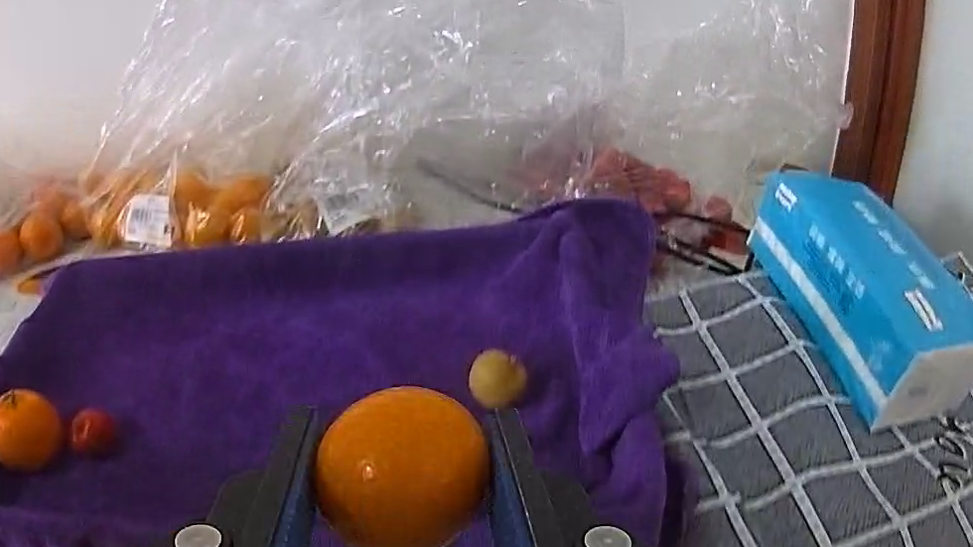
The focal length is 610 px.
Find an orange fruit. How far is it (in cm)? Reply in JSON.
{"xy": [404, 461], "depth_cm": 9.6}
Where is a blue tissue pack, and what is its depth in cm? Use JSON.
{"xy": [906, 340], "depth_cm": 20.6}
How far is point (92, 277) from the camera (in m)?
0.368
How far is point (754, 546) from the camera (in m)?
0.193
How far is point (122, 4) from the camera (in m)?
0.451
